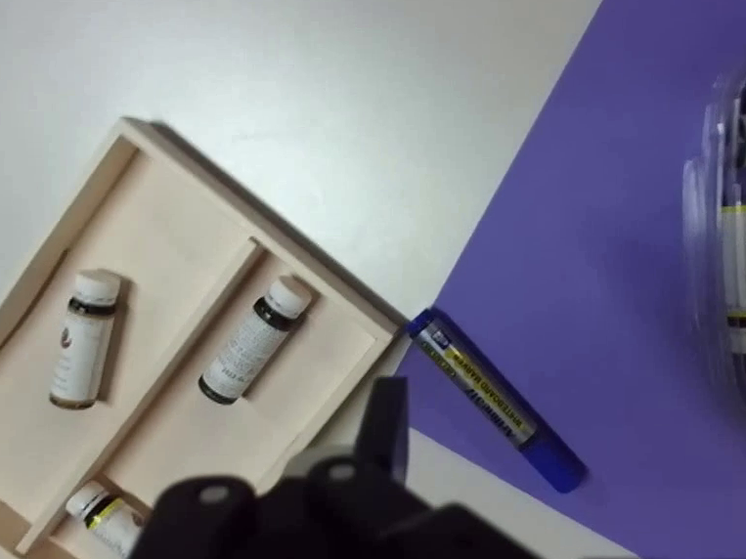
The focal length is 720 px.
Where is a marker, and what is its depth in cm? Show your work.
Pixel: (433, 330)
Edge pixels: (418, 315), (578, 484)
Size in pixels = √((578 − 418)² + (484 − 315)²) = 233 px
Physical size ≈ 12.9 cm
Depth = focal length × physical size ÷ size in pixels = 720 × 12.9 ÷ 233 = 39.9 cm
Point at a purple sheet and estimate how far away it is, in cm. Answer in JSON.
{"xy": [564, 296], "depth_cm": 38.9}
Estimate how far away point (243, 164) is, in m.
0.392
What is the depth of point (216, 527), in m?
0.100
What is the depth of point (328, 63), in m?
0.377
